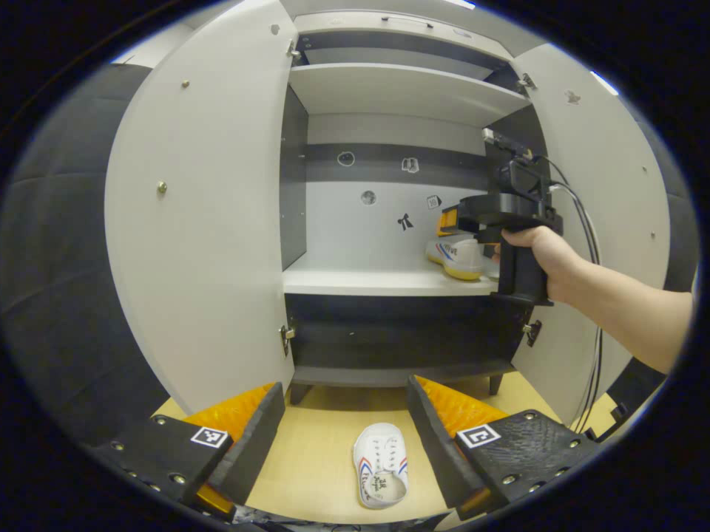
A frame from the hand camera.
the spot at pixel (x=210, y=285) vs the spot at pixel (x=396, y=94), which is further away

spot at pixel (x=396, y=94)

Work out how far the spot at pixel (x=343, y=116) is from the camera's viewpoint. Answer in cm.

48.5

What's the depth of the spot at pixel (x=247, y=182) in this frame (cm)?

22.6

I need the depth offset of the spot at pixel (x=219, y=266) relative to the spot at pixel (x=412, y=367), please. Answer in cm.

-21.4

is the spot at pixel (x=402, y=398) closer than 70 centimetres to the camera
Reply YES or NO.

YES

